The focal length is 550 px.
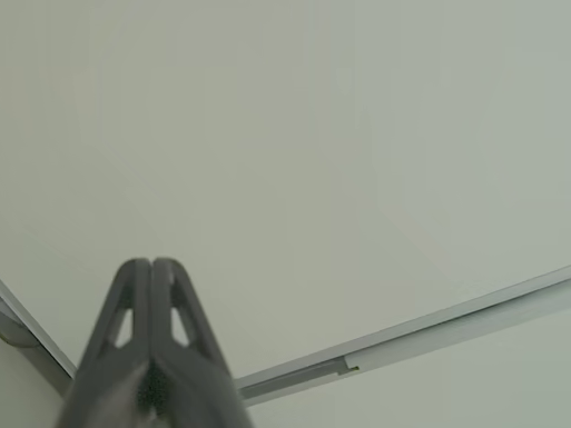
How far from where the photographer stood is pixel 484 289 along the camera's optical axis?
0.904 meters

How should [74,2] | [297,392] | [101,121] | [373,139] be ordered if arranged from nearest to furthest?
[74,2] → [101,121] → [373,139] → [297,392]

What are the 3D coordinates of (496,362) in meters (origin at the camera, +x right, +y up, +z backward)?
(0.346, -0.250, -0.982)

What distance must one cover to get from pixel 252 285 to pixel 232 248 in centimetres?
7.4

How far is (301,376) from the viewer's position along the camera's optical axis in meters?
0.964

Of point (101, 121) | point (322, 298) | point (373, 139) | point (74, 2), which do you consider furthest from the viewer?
point (322, 298)

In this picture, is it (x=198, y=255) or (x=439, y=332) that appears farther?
(x=439, y=332)

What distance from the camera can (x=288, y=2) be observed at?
64.7 cm

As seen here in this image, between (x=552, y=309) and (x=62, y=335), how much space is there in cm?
77.8

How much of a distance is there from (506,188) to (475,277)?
0.150 meters

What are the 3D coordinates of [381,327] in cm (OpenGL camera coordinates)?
(15.1, -18.4, -91.7)

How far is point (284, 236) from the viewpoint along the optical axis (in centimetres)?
80.4

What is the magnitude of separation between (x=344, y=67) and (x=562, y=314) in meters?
0.550

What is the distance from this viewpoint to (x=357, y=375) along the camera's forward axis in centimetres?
96.4

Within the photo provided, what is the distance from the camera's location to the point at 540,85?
0.749m

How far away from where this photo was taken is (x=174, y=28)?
63.8cm

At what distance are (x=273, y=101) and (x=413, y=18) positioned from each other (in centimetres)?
18.3

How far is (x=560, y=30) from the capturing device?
718 millimetres

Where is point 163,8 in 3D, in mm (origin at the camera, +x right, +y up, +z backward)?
(-140, 240, -625)

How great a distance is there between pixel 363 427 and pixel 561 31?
0.706 m

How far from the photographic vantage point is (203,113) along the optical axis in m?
0.694

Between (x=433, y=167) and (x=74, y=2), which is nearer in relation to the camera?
(x=74, y=2)

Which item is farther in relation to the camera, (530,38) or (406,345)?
(406,345)
